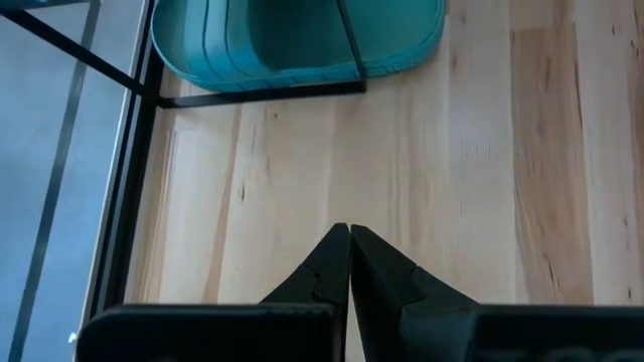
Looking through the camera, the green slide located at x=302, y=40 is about 10.6 inches away.
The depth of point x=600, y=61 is 9.0 inches.
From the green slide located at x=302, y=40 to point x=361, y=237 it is 8.7 inches.
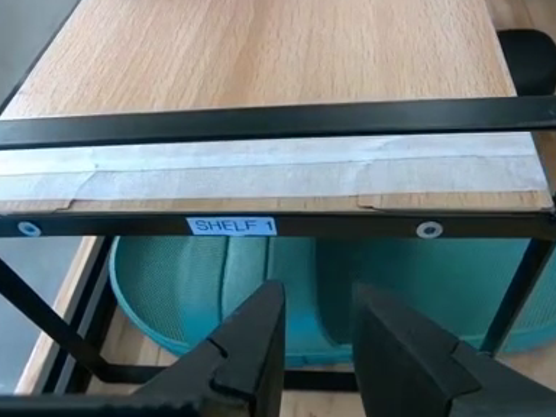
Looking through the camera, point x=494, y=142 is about 5.6 inches away.
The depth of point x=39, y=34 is 94.7 inches.
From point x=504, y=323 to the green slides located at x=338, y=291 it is 3.6 inches.
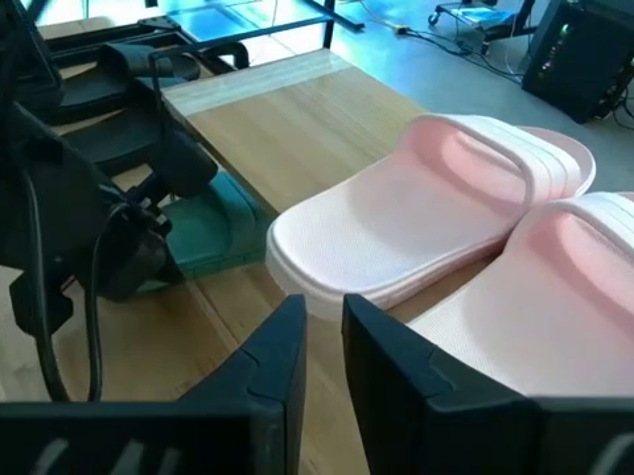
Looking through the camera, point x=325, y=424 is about 13.4 inches away.
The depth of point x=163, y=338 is 14.5 inches.
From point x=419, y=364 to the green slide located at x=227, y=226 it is 14.2 inches.
